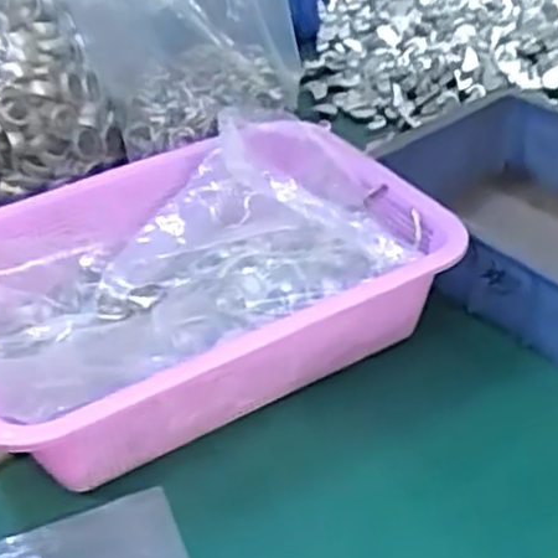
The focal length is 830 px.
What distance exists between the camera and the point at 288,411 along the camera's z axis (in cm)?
51.0

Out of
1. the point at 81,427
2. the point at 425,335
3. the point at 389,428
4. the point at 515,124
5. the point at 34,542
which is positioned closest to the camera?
the point at 81,427

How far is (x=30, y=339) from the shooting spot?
0.519 metres

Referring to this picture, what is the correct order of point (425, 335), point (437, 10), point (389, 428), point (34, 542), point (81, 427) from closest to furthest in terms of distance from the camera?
1. point (81, 427)
2. point (34, 542)
3. point (389, 428)
4. point (425, 335)
5. point (437, 10)

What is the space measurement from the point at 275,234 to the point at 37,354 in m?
0.160

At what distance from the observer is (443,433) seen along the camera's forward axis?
48.3cm

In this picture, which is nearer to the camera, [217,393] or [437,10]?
[217,393]

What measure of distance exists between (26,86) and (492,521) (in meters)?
0.448

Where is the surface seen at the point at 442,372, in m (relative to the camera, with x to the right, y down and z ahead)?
(0.105, 0.060, 0.525)

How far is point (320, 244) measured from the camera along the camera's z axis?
0.531 metres

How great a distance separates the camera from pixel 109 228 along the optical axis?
0.591 meters

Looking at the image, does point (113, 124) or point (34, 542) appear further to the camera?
point (113, 124)

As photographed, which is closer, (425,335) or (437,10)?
(425,335)

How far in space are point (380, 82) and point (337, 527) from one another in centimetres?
51.0

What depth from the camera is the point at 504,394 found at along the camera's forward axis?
0.498 meters

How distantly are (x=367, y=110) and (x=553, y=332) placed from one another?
366 millimetres

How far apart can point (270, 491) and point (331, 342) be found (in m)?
0.094

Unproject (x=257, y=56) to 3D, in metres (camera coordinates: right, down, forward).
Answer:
(-0.016, -0.181, 0.725)

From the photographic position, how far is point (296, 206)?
0.521 meters

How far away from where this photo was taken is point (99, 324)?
0.537 m

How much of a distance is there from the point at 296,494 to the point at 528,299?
18.8 centimetres

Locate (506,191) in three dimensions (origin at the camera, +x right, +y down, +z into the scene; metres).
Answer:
(0.183, -0.069, 0.670)

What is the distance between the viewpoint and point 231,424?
0.501 m
